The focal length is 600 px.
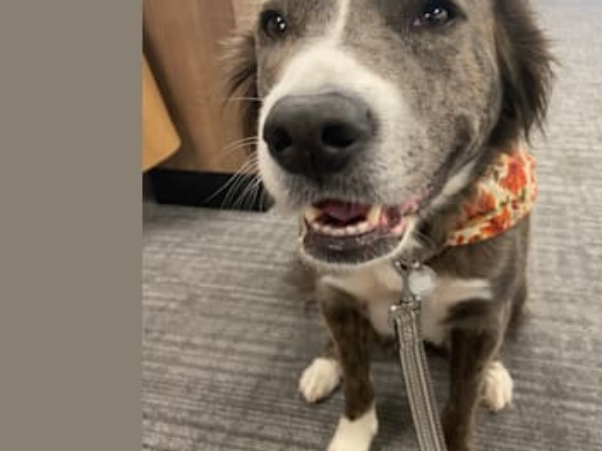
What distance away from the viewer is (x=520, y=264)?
140cm

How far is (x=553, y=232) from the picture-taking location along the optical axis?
7.46 feet

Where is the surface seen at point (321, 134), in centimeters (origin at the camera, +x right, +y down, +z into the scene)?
(3, -14, 91)

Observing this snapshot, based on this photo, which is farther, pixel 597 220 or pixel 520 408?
pixel 597 220

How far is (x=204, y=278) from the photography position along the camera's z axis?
2342 millimetres

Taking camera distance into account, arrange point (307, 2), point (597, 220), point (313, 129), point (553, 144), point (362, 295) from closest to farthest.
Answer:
1. point (313, 129)
2. point (307, 2)
3. point (362, 295)
4. point (597, 220)
5. point (553, 144)

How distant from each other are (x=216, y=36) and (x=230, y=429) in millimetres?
1560

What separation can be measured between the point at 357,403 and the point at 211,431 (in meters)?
0.41

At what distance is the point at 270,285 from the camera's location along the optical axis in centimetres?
224

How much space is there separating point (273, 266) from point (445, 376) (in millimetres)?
860

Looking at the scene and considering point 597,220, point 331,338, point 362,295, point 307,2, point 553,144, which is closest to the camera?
point 307,2

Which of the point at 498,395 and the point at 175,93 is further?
the point at 175,93

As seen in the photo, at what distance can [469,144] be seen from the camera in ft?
3.75

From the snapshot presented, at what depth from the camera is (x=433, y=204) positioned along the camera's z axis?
120 cm

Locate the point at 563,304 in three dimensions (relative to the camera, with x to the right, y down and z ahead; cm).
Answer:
(86, 26, 191)

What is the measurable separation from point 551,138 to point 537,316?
148cm

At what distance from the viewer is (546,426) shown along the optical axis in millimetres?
1515

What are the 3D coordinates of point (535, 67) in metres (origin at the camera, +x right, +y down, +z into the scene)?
(0.53, -0.36, 1.30)

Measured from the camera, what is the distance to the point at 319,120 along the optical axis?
0.91m

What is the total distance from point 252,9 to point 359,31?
40 centimetres

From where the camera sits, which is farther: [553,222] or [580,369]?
[553,222]

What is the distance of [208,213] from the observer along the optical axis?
286 centimetres

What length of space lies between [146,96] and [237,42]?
108cm
